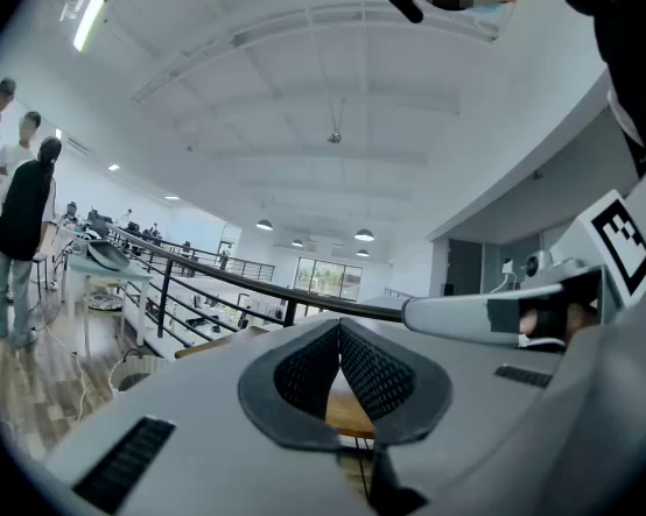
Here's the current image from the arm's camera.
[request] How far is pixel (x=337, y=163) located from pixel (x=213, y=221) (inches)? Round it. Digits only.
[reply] 196
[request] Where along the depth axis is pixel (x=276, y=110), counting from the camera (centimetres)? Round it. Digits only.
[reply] 234
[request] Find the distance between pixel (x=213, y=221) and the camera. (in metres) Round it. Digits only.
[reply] 5.89
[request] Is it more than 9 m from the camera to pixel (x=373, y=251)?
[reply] no
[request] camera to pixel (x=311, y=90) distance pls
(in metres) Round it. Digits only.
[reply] 1.92
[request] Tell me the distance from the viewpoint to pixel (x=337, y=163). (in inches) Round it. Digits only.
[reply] 146
